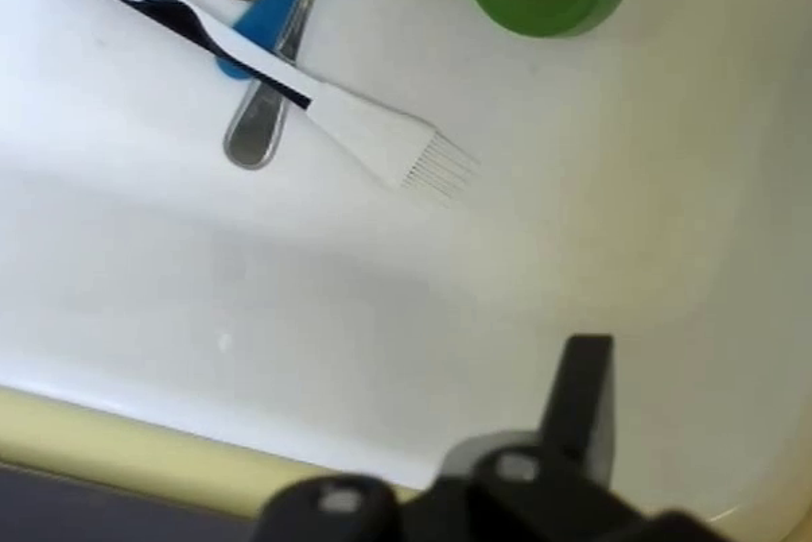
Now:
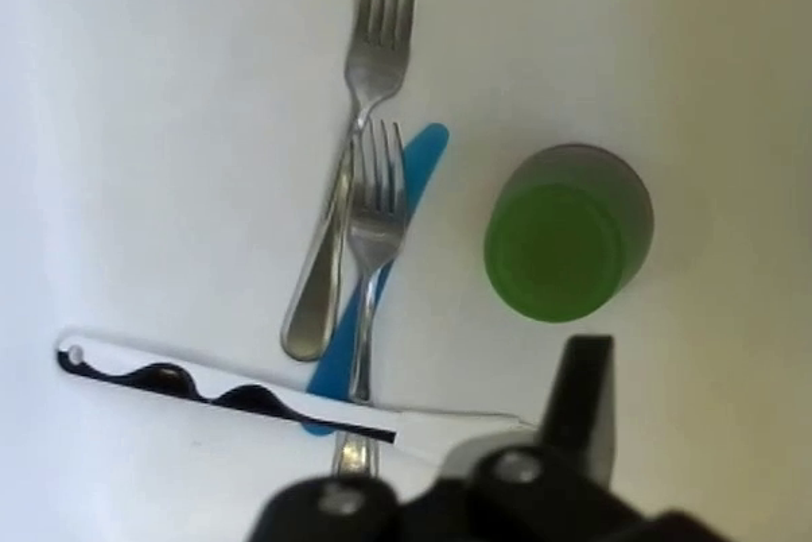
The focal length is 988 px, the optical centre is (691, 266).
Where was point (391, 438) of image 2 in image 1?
[305, 104]
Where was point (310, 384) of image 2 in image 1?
[238, 22]
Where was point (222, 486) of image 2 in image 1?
[120, 98]
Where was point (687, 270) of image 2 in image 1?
[646, 41]
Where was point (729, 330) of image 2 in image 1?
[665, 113]
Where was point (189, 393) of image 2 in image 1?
out of view
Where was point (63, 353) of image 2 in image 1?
out of view
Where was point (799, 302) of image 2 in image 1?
[739, 109]
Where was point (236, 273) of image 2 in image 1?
out of view
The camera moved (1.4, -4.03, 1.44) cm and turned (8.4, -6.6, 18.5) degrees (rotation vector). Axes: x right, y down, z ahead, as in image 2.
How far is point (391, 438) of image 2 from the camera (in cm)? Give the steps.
In image 1: (305, 104)
Lens distortion: small
Without the rotation = (305, 104) rotated by (-8.4, 6.6, -18.5) degrees = (424, 358)
Parallax in y = 358 - 438 = -80 px
Pixels from centre = 358 - 266 = 92 px
Depth = (focal length * move down - pixels from centre * move ahead) / parallax = (988 * (-4.03) - 92 * 1.44) / (-80) = (-3981.64 - 132.48) / (-80) = -4114.12 / (-80) = 51.4 cm
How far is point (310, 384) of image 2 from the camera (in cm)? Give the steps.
In image 1: (238, 22)
Lens distortion: small
Without the rotation = (238, 22) rotated by (-8.4, 6.6, -18.5) degrees = (346, 305)
Parallax in y = 305 - 384 = -79 px
Pixels from centre = 305 - 266 = 39 px
Depth = (focal length * move down - pixels from centre * move ahead) / parallax = (988 * (-4.03) - 39 * 1.44) / (-79) = (-3981.64 - 56.16) / (-79) = -4037.8 / (-79) = 51.1 cm
